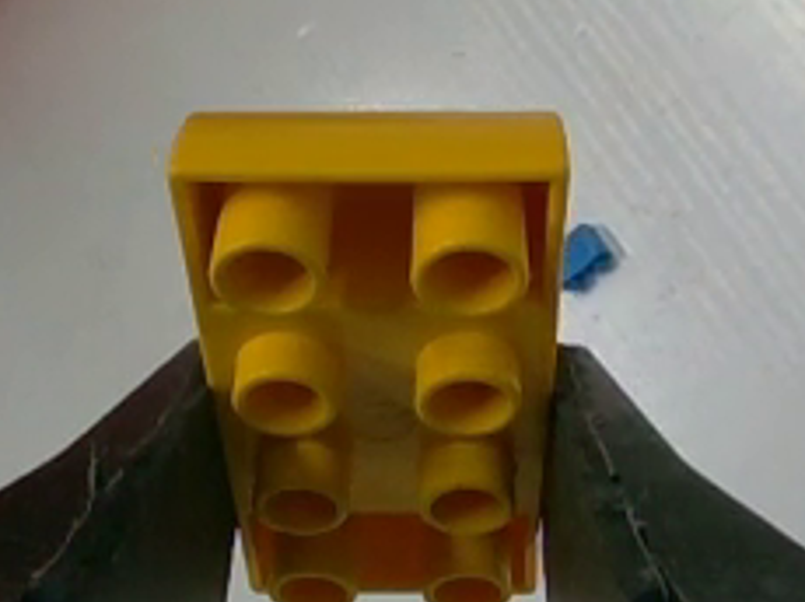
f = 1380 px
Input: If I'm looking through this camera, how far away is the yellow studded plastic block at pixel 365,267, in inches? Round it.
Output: 5 inches
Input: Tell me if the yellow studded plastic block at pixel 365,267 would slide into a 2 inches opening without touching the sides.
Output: yes
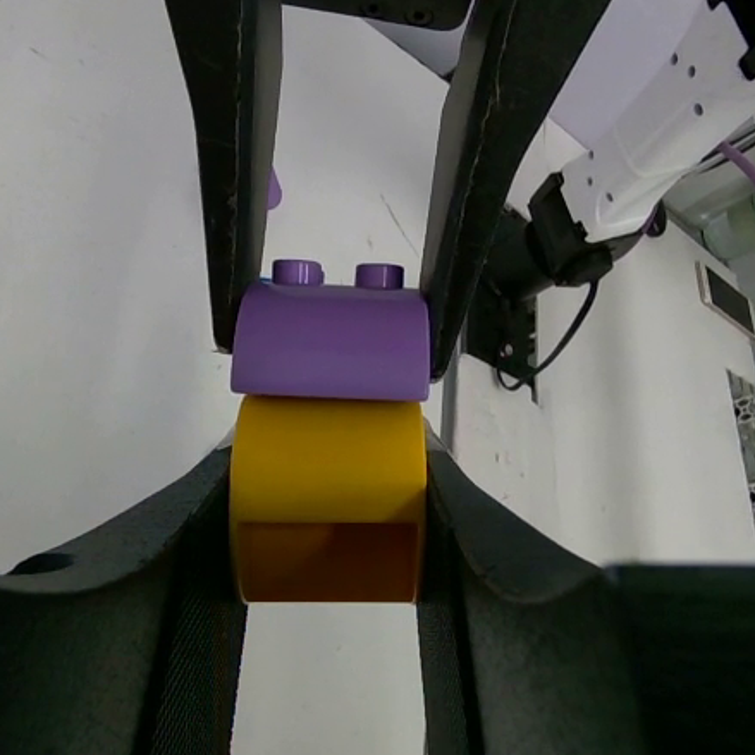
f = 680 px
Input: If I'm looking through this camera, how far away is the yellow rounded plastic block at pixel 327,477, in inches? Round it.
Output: 4 inches
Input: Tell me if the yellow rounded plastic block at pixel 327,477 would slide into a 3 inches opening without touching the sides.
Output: yes
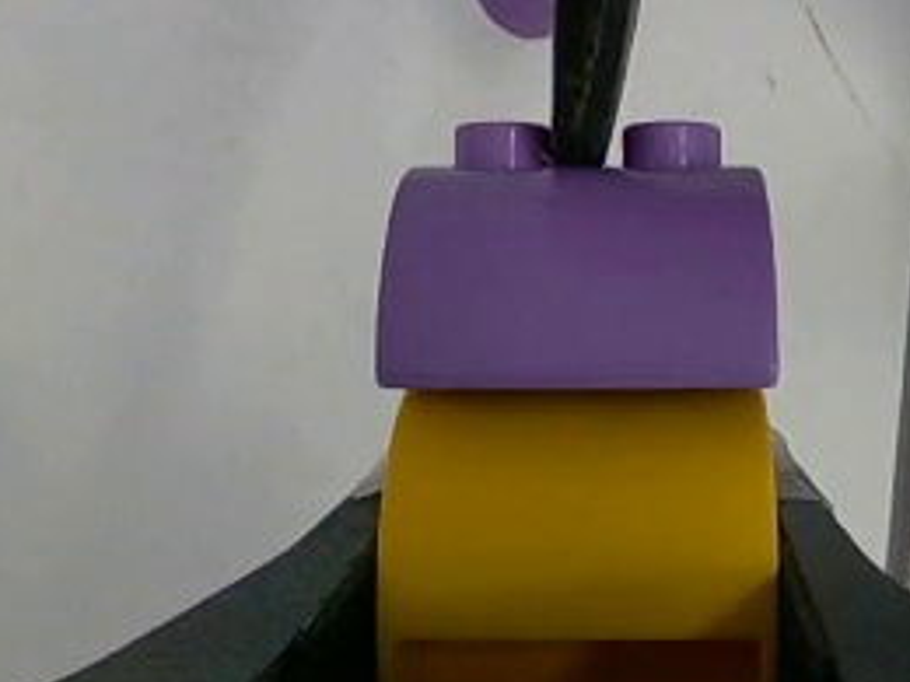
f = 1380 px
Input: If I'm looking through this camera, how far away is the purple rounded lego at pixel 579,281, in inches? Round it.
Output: 4 inches
